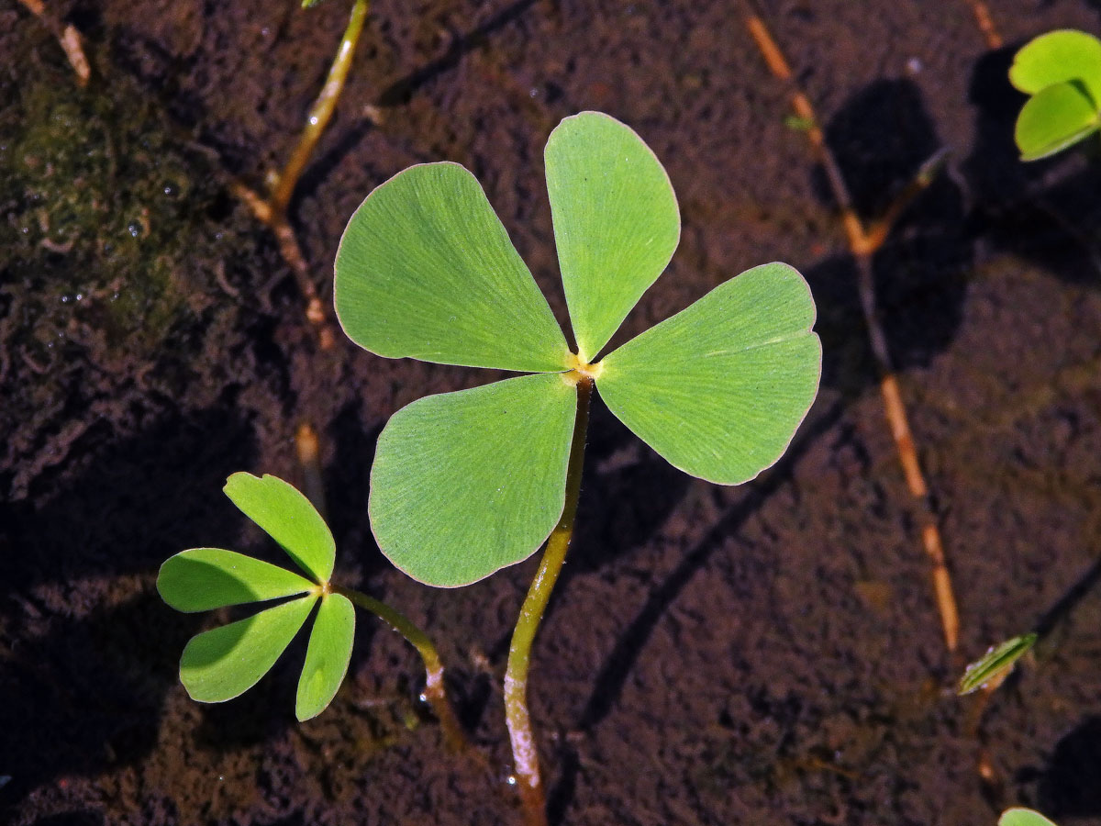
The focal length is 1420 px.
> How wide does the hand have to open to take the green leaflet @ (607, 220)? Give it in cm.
0.7 cm
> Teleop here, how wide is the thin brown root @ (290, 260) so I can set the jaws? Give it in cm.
0.1 cm
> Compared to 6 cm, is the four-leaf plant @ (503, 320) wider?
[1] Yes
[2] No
[2]
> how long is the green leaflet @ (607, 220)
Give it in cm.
1.3 cm
